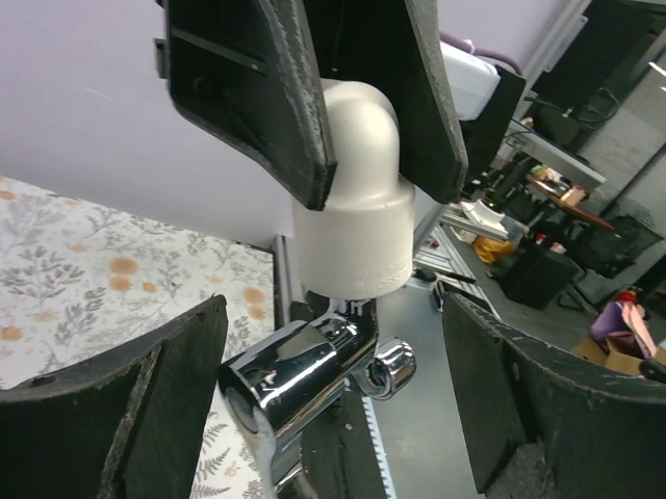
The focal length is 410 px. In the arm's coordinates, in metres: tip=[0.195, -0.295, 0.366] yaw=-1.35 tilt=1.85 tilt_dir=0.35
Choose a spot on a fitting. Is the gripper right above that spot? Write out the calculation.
Fitting: at (354, 208)
Spot straight below the gripper: (333, 304)
Gap right in the image ≈ -0.015 m, ignoring height (the point only appears right of the landing spot because of the viewpoint)
Gap up in the image ≈ -0.023 m, ignoring height (the point only appears above the landing spot because of the viewpoint)
Image right, in the arm's axes = (cos(yaw), sin(yaw)) = (cos(-1.35), sin(-1.35)) = (0.219, -0.976)
Image up, in the arm's axes = (-sin(yaw), cos(yaw)) = (0.976, 0.219)
Move = gap right * image right + gap up * image up = -0.015 * (0.219, -0.976) + (-0.023) * (0.976, 0.219) = (-0.026, 0.010) m
New position = tip + move = (0.195, -0.295) + (-0.026, 0.010) = (0.169, -0.285) m
Length of the move = sqrt((-0.026)^2 + 0.010^2) = 0.028 m
Lined up (within 0.02 m)? 0.028 >= 0.02, so no
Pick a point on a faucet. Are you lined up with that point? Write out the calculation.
Faucet: at (303, 379)
Spot straight below the gripper: (333, 304)
Gap right in the image ≈ -0.012 m
Gap up in the image ≈ -0.044 m
Image right, in the arm's axes = (cos(yaw), sin(yaw)) = (cos(-1.35), sin(-1.35)) = (0.219, -0.976)
Image up, in the arm's axes = (-sin(yaw), cos(yaw)) = (0.976, 0.219)
Move = gap right * image right + gap up * image up = -0.012 * (0.219, -0.976) + (-0.044) * (0.976, 0.219) = (-0.046, 0.002) m
New position = tip + move = (0.195, -0.295) + (-0.046, 0.002) = (0.149, -0.293) m
Length of the move = sqrt((-0.046)^2 + 0.002^2) = 0.046 m
Lined up (within 0.02 m)? 0.046 >= 0.02, so no
